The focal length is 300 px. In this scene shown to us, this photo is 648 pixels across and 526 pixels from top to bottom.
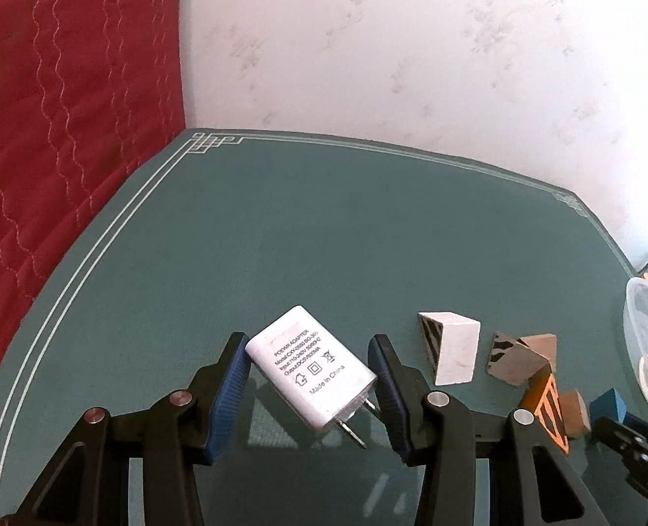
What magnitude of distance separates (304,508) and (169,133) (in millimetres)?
476

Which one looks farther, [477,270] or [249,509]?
[477,270]

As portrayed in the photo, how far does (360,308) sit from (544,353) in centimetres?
14.4

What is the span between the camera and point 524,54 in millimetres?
333

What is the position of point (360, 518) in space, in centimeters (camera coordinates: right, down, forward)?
(2.1, 12.9, 11.2)

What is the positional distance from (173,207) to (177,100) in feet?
0.79

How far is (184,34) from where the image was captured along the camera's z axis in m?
0.37

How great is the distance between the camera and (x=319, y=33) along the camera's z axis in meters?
0.37

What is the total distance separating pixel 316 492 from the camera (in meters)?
0.12

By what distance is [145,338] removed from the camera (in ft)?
0.56

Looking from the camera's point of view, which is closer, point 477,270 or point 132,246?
point 132,246

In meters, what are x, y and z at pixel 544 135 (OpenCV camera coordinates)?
(0.418, -0.236, 0.418)

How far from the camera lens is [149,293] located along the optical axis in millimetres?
199

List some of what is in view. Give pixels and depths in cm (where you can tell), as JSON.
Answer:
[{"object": "red quilted bed", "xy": [13, 125]}, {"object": "white power adapter", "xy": [313, 378], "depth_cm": 9.6}, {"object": "green mat", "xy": [258, 248], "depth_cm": 24.8}]

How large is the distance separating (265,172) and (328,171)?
75mm

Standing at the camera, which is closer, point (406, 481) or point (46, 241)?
point (406, 481)

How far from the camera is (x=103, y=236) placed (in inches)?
9.28

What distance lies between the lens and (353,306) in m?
0.21
